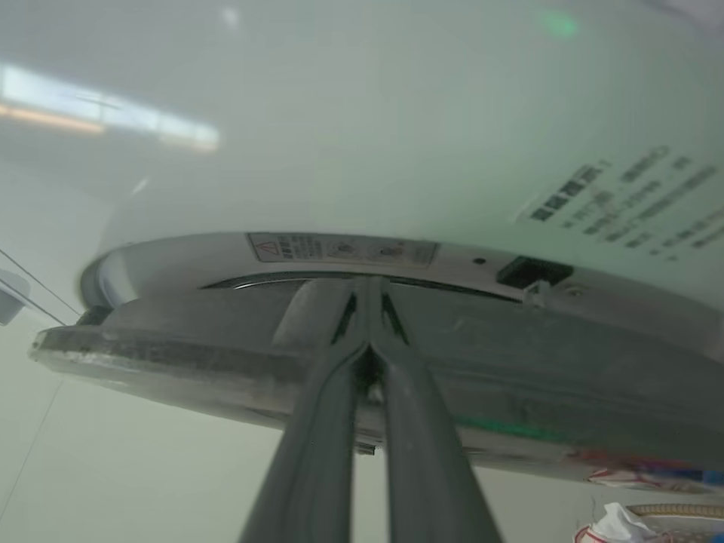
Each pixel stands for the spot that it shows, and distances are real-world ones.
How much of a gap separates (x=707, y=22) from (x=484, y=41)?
1.46 inches

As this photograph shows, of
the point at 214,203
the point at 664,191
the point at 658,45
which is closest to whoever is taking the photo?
the point at 658,45

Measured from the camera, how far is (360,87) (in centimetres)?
7.4

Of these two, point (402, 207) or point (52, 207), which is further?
point (52, 207)

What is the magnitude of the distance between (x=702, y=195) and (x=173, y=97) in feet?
0.410

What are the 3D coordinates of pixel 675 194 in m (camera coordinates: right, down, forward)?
(0.074, -0.018, 0.085)

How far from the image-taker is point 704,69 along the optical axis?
0.204 ft

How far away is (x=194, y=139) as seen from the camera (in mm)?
94

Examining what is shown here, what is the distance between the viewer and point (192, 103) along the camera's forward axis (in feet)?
0.274

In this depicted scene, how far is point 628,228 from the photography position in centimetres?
9.7

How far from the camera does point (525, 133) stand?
0.078 meters

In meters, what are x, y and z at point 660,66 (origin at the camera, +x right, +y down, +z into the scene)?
(0.052, -0.036, 0.062)

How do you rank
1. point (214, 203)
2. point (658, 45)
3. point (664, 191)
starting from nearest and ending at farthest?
1. point (658, 45)
2. point (664, 191)
3. point (214, 203)

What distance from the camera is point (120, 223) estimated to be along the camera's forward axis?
138 mm

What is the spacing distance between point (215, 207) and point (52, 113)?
4.7cm

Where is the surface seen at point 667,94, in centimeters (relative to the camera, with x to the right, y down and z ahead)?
(5.7, -3.3, 6.6)

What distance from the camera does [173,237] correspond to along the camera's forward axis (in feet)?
0.461

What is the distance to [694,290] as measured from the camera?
0.118m

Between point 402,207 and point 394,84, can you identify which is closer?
point 394,84

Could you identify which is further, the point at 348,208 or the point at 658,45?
the point at 348,208

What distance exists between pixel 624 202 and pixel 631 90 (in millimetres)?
32

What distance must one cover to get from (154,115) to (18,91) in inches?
1.43

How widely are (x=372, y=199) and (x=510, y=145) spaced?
0.038 m
